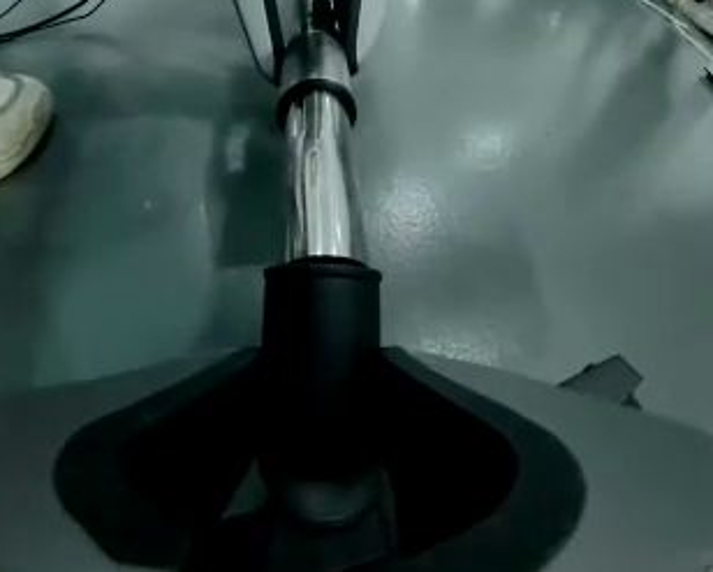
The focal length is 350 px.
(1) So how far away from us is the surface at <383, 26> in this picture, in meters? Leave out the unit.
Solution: 0.328
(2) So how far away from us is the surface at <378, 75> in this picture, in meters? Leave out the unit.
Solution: 0.292
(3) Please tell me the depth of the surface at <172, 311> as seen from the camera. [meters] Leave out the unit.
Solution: 0.189
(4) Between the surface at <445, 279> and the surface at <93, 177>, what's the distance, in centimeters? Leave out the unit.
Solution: 25.7
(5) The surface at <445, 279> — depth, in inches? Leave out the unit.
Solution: 9.0
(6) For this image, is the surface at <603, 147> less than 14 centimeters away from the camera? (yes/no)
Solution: no
